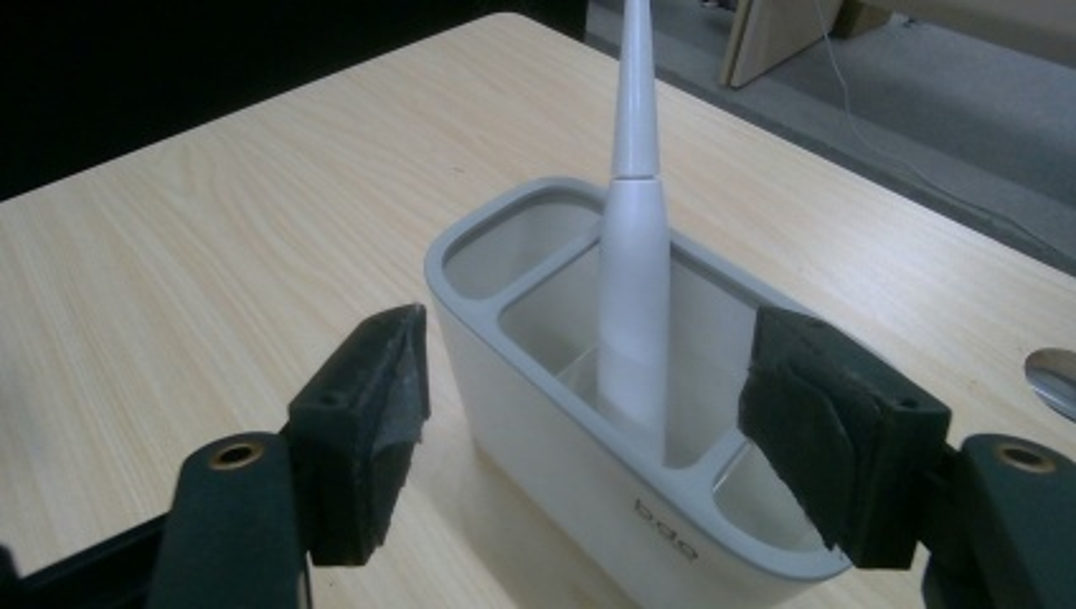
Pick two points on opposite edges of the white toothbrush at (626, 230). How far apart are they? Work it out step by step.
Physical size ≈ 2.1 cm
Edges: (601, 230), (667, 232)
Size in pixels = √((667 − 601)² + (232 − 230)²) = 66 px
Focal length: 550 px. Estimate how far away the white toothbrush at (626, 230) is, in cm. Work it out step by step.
Distance = focal length × physical size ÷ size in pixels = 550 × 2.1 ÷ 66 = 17.5 cm
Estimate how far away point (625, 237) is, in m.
0.172
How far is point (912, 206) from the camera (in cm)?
36.8
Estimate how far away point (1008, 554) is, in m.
0.052
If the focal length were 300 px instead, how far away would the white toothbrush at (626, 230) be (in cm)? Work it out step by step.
Distance = focal length × physical size ÷ size in pixels = 300 × 2.1 ÷ 66 = 9.5 cm
